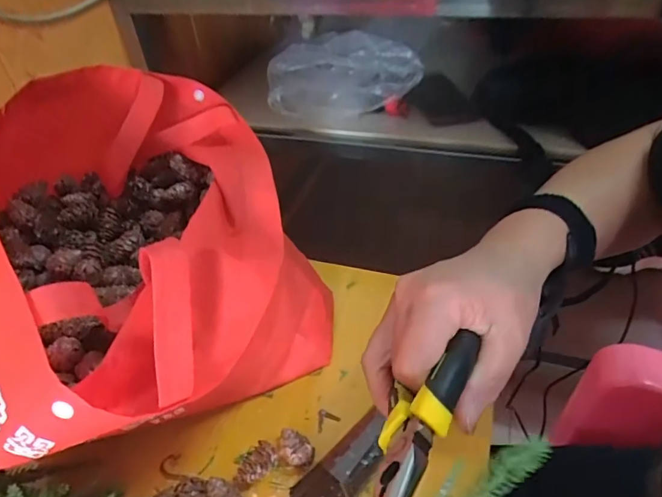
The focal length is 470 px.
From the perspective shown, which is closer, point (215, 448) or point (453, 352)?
point (453, 352)

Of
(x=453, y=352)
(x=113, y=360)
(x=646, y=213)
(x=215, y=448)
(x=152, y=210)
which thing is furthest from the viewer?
(x=152, y=210)

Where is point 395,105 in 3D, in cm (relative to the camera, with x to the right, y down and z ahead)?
(9.9, -22.1, 71.8)

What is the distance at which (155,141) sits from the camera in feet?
1.707

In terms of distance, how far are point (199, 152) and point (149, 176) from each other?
9.0 centimetres

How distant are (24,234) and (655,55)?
78.8cm

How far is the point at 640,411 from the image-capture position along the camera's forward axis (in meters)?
0.419

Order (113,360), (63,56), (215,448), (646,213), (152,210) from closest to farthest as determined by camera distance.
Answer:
1. (113,360)
2. (646,213)
3. (215,448)
4. (152,210)
5. (63,56)

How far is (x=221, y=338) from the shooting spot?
0.343 meters

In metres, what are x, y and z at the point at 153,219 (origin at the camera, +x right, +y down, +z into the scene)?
(-0.185, -0.030, 0.488)

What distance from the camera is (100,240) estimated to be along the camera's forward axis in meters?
0.478

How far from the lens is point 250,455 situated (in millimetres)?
363

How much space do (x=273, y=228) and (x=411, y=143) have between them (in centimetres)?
36.3

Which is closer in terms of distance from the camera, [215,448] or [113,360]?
[113,360]

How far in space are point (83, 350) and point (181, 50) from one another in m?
0.734

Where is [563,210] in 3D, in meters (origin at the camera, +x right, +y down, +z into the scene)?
(0.146, -0.024, 0.291)

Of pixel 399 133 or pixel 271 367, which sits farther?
pixel 399 133

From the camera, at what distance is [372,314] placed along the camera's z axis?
1.755ft

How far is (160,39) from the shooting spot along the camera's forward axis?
90.8 cm

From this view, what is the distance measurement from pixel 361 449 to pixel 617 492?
9.95 inches

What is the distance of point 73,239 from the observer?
0.454 metres

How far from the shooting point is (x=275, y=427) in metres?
0.400

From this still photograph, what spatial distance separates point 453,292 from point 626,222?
182 mm
